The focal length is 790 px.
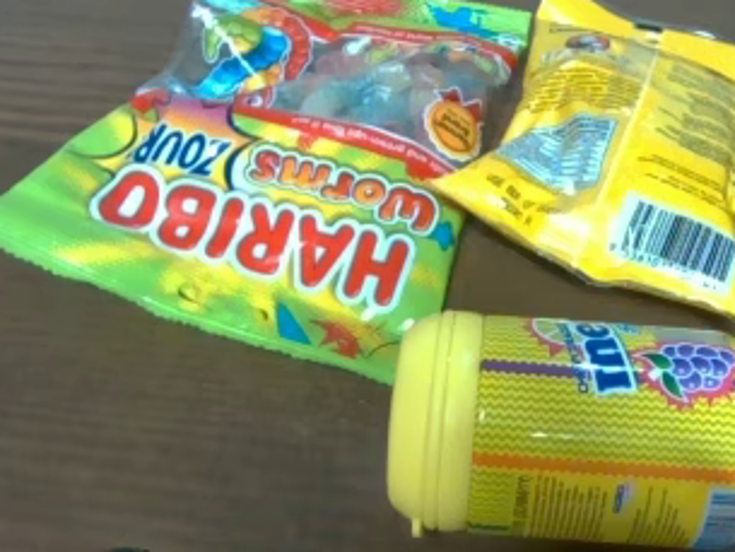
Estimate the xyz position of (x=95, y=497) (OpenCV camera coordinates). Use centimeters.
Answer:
(-7.4, 6.2, 23.1)

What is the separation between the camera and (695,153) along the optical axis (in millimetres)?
265

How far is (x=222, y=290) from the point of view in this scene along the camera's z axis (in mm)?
263

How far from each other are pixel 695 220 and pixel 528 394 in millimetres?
117

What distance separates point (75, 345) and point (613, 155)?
0.19 m

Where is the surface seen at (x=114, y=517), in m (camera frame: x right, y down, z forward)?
(-0.068, 0.066, 0.227)

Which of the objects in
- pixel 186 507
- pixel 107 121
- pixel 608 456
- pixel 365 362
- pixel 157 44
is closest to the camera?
pixel 608 456

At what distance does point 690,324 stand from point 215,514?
162 millimetres

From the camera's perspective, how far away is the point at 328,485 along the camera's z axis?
227mm

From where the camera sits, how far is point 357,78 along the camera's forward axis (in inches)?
12.03

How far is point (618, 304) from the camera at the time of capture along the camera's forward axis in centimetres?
26.1

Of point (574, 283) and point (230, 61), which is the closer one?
point (574, 283)

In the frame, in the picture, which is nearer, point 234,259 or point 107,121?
point 234,259

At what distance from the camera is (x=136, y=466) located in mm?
236

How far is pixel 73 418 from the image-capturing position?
0.816 feet

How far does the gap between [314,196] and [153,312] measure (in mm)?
65

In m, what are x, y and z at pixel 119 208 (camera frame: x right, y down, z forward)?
(-0.080, -0.022, 0.283)

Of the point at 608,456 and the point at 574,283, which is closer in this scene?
the point at 608,456

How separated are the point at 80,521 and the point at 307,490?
6.0cm

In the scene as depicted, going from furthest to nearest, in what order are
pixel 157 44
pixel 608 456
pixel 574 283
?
pixel 157 44, pixel 574 283, pixel 608 456

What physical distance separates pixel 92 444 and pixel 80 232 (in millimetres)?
74

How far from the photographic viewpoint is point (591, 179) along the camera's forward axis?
26.3cm

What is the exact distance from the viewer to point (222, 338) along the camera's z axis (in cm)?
26.4
